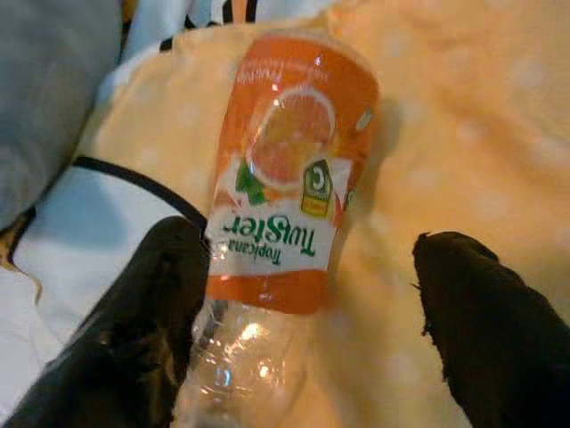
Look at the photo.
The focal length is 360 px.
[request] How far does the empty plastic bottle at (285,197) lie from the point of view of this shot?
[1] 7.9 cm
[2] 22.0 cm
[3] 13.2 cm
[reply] [3]
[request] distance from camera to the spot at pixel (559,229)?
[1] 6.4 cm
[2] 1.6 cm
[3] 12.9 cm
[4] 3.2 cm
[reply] [3]
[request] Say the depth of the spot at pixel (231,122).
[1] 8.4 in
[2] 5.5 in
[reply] [2]
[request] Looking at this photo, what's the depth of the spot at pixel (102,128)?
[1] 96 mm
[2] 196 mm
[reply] [2]
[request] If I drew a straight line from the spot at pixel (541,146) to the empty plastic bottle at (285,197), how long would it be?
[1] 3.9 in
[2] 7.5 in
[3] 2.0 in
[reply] [1]
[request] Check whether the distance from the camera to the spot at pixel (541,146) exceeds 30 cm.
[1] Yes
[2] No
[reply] [2]
